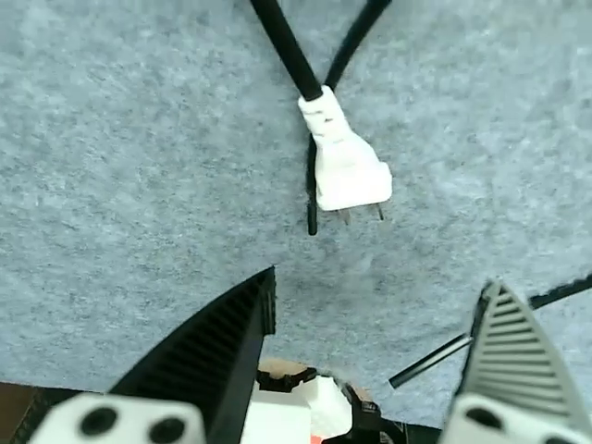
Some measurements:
Q1. The spot at x=581, y=418 or the spot at x=16, y=77: which one is farther away from the camera? Format: JSON
A1. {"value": "spot at x=16, y=77"}

Q2. For this photo, is the loose plug near x=351, y=177 or the spot at x=320, y=279 closer to the camera? Format: JSON
A2. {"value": "loose plug near x=351, y=177"}

Q3. What's the camera's distance to the carpet near x=140, y=140? Use cm. Format: JSON
A3. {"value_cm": 13.3}

Q4. How far do you reckon the loose plug near x=351, y=177 is from the spot at x=555, y=35? Use cm. Format: JSON
A4. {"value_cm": 6.2}

Q5. Measured from the camera, is the spot at x=491, y=156 farther than the spot at x=381, y=290? Format: JSON
A5. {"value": false}

Q6. Checking: how far is the carpet near x=140, y=140 from the spot at x=491, y=156? Use cm. Format: JSON
A6. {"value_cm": 11.2}

